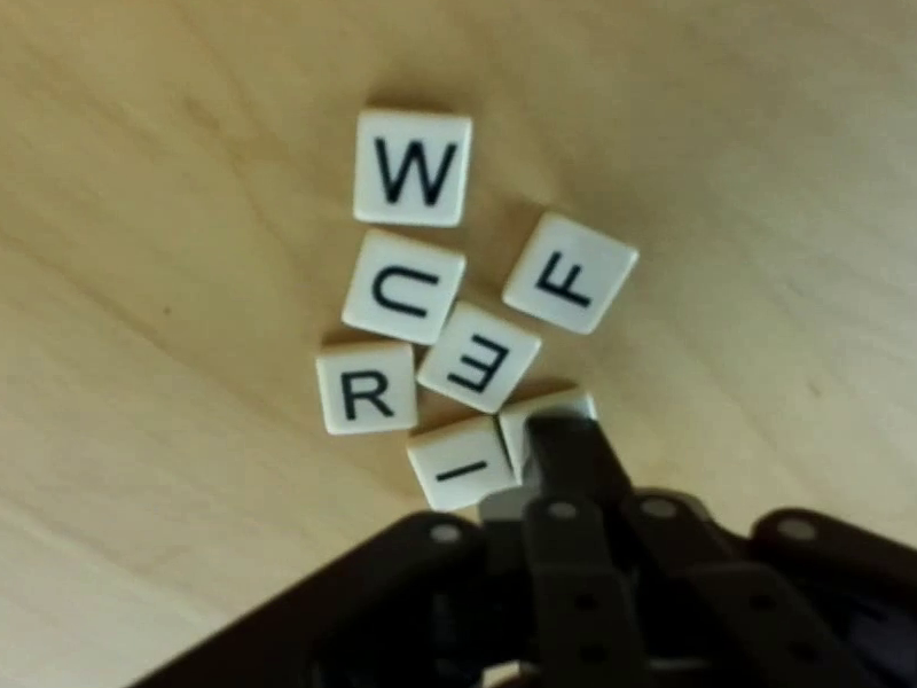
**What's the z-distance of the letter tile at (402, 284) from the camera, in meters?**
Its depth is about 0.151 m.

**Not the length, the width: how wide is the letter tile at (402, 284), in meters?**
Around 0.019 m, I'd say.

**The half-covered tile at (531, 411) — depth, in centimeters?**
Roughly 16.9 cm from the viewpoint.

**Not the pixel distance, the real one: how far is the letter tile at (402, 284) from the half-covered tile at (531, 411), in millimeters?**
I get 39 mm.

